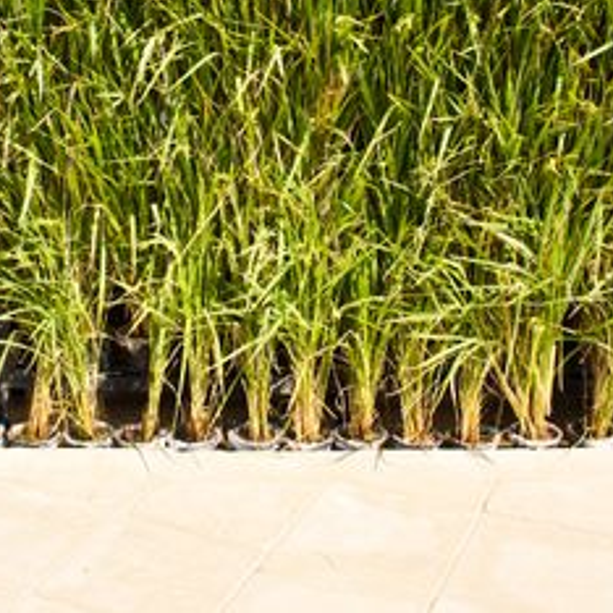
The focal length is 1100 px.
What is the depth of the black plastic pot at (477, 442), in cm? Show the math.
Endpoints: (450, 440), (501, 440)
Actual size ≈ 11.3 cm
Size in pixels = 501 - 450 = 51 px
Distance from the camera = focal length * actual size / size in pixels = 1100 * 11.3 / 51 = 243.7 cm
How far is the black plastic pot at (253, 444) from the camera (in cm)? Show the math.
Endpoints: (224, 436), (280, 446)
Actual size ≈ 12.5 cm
Size in pixels = sqrt((280 - 224)^2 + (446 - 436)^2) = 57 px
Distance from the camera = focal length * actual size / size in pixels = 1100 * 12.5 / 57 = 241.2 cm
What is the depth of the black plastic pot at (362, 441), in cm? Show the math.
Endpoints: (331, 442), (386, 440)
Actual size ≈ 12.3 cm
Size in pixels = sqrt((386 - 331)^2 + (442 - 440)^2) = 55 px
Distance from the camera = focal length * actual size / size in pixels = 1100 * 12.3 / 55 = 246.0 cm
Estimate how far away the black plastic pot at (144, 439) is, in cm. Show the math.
Endpoints: (112, 436), (170, 436)
Actual size ≈ 13.2 cm
Size in pixels = 170 - 112 = 58 px
Distance from the camera = focal length * actual size / size in pixels = 1100 * 13.2 / 58 = 250.3 cm
